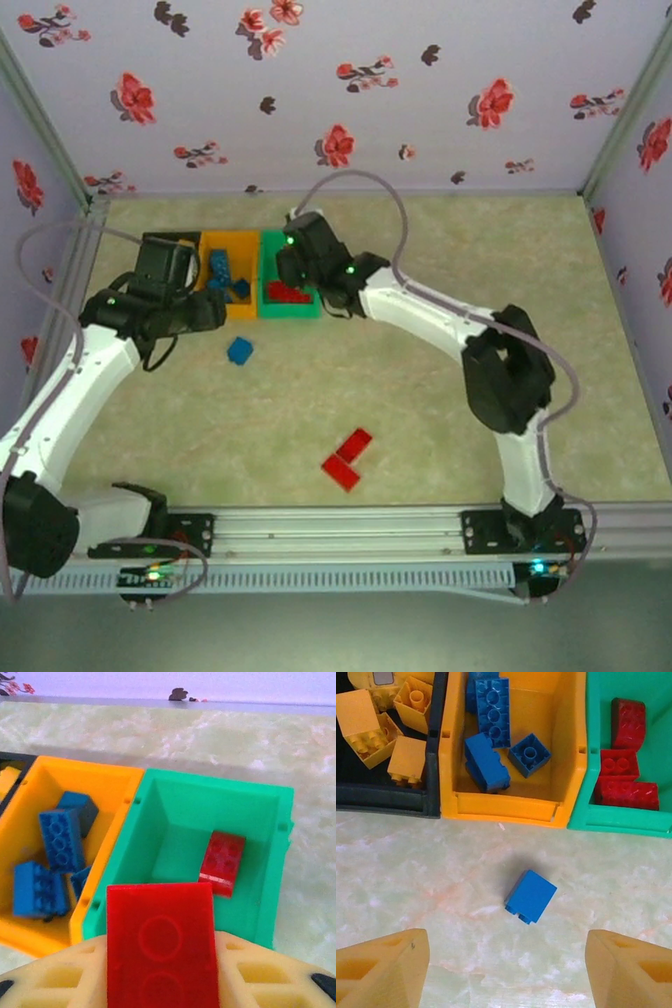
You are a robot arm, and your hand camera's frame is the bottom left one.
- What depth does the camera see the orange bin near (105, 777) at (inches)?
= 9.9
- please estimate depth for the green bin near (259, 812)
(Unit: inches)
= 8.8
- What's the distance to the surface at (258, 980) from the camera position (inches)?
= 2.8
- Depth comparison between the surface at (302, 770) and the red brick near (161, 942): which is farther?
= surface at (302, 770)
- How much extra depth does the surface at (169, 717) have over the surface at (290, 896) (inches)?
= 5.0
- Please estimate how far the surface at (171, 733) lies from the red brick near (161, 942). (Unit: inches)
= 13.1
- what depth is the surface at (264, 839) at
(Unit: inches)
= 10.0
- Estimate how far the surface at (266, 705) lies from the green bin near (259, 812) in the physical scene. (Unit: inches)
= 8.2
